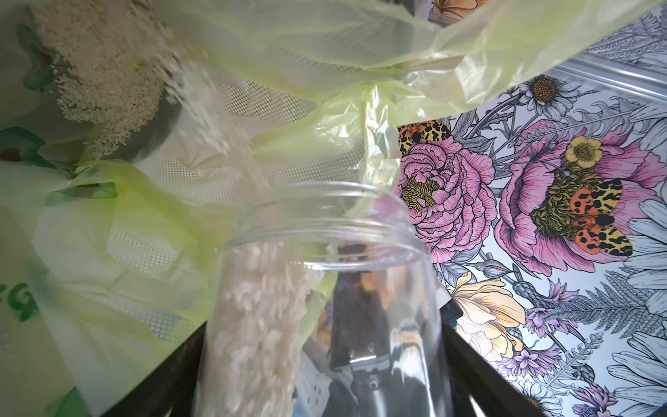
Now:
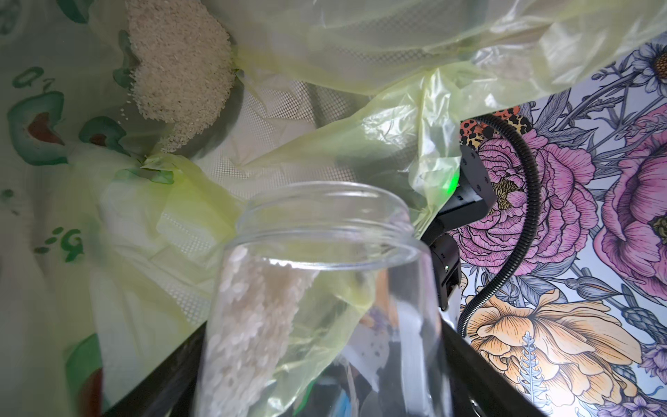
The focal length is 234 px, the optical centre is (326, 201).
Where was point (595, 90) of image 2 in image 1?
[495, 105]
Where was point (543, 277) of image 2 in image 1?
[459, 263]
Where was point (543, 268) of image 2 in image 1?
[459, 255]
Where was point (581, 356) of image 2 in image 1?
[486, 325]
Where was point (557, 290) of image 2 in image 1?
[469, 272]
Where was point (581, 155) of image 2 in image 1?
[485, 160]
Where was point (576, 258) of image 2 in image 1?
[483, 245]
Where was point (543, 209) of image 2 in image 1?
[459, 205]
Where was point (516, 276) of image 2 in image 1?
[440, 264]
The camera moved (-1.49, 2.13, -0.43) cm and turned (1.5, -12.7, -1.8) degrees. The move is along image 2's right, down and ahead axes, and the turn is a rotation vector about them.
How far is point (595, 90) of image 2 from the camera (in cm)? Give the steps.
In image 1: (495, 105)
Lens distortion: small, but non-square pixels can throw off triangulation
Depth by eye ≈ 49.1 cm
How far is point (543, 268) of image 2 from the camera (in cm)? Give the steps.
In image 1: (459, 255)
Lens distortion: small
Corrected for the turn = (459, 255) rotated by (-1.5, 12.7, 1.8) degrees = (538, 277)
Disparity in y = 277 - 268 = 9 px, too small to triangulate
Depth by eye ≈ 55.8 cm
